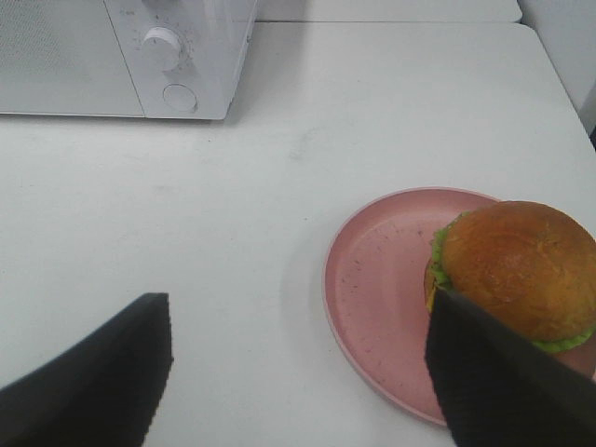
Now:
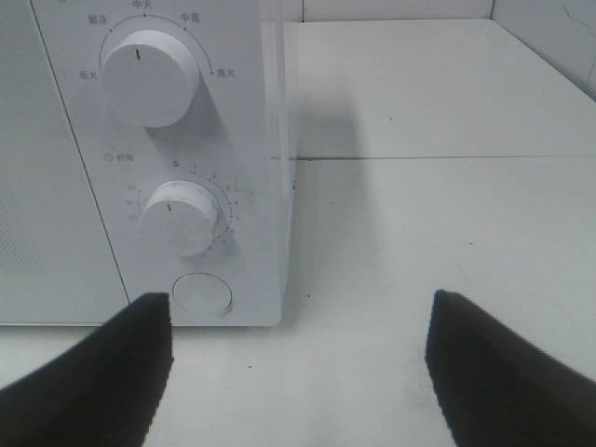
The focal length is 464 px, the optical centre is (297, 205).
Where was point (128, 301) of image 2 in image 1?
[139, 101]
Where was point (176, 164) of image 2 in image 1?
[157, 17]
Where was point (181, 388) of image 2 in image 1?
[171, 149]
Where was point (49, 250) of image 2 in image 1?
[94, 68]
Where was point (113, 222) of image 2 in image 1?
[127, 51]
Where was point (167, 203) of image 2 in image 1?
[153, 39]
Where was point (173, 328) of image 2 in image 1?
[166, 119]
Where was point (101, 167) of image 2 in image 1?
[118, 18]
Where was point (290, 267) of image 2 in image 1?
[240, 93]
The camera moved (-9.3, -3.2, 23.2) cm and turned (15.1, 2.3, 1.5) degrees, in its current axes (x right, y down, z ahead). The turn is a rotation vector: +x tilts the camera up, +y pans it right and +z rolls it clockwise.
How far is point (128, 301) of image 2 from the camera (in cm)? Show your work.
In image 1: (139, 101)
Lens distortion: small
Corrected for the turn = (139, 101) rotated by (-15.1, -2.3, -1.5) degrees = (121, 229)
Disparity in y = 229 - 301 = -72 px
Pixels from centre = 229 - 205 = 24 px
Depth = (focal length * move down - pixels from centre * move ahead) / disparity = (464 * (-3.2) - 24 * 23.2) / (-72) = (-1484.8 - 556.8) / (-72) = -2041.6 / (-72) = 28.4 cm
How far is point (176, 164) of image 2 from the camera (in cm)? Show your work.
In image 1: (157, 17)
Lens distortion: small
Corrected for the turn = (157, 17) rotated by (-15.1, -2.3, -1.5) degrees = (143, 151)
Disparity in x = 143 - 176 = -33 px
Pixels from centre = 143 - 297 = -154 px
Depth = (focal length * move right - pixels from centre * move ahead) / disparity = (464 * (-9.3) - (-154) * 23.2) / (-33) = (-4315.2 - (-3572.8)) / (-33) = -742.4 / (-33) = 22.5 cm
